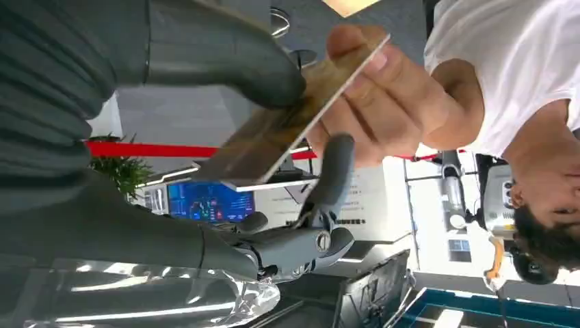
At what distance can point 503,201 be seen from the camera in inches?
52.04

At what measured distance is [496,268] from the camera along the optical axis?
140.3 centimetres

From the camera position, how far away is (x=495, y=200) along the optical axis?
1348mm
